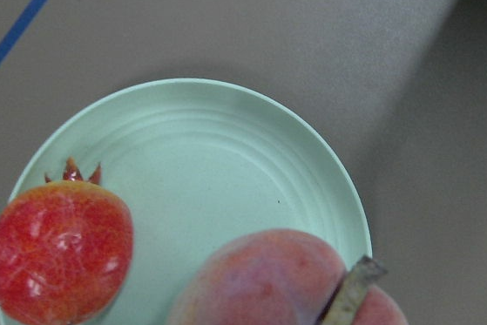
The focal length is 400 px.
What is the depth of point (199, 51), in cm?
28.8
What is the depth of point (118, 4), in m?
0.294
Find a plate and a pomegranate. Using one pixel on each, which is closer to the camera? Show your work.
Plate: at (213, 160), depth ≈ 27.1 cm
Pomegranate: at (60, 252), depth ≈ 20.8 cm
Comparison: 20.8 < 27.1
Closer to the camera: pomegranate
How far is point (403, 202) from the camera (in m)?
0.271
